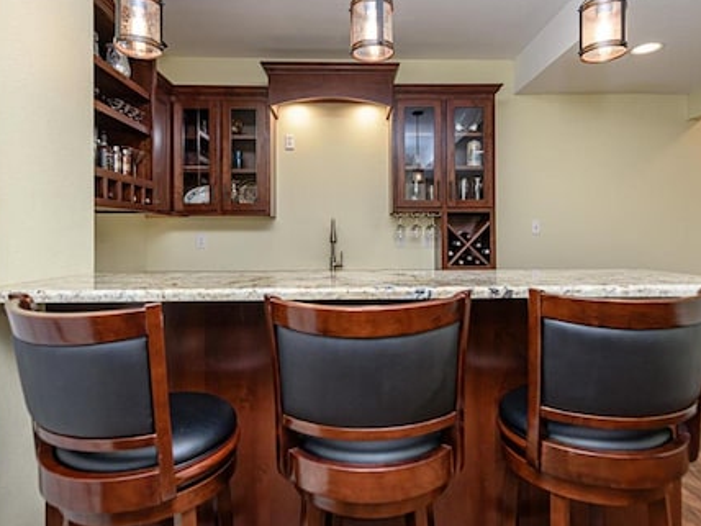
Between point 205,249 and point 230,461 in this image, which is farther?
point 205,249

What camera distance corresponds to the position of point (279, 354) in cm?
92

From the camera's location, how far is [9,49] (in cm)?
113

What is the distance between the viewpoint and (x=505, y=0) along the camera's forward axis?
262 centimetres

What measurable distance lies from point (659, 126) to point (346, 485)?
13.4ft

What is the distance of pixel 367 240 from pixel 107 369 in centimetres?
283

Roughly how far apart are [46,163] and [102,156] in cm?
83

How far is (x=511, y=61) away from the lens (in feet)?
11.6

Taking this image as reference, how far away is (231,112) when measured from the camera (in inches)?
125

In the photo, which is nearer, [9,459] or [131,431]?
[131,431]

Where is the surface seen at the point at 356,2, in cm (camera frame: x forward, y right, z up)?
(137, 2, 85)

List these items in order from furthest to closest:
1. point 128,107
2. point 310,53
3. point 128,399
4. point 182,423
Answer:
1. point 310,53
2. point 128,107
3. point 182,423
4. point 128,399

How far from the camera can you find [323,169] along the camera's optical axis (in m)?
3.50

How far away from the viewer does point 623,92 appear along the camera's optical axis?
3.61 m

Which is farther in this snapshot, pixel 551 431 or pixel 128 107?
pixel 128 107

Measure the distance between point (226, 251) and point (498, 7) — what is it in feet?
8.48

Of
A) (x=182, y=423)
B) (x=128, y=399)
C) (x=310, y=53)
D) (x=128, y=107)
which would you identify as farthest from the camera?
(x=310, y=53)

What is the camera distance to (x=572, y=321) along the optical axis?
3.14 ft

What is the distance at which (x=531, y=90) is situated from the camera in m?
3.49

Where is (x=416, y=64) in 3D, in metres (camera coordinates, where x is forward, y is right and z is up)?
(3.49, 0.53, 1.62)

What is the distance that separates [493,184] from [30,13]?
2.95 metres

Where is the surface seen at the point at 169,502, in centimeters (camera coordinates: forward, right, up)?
(92, -38, -49)

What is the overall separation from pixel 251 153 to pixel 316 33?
98 cm
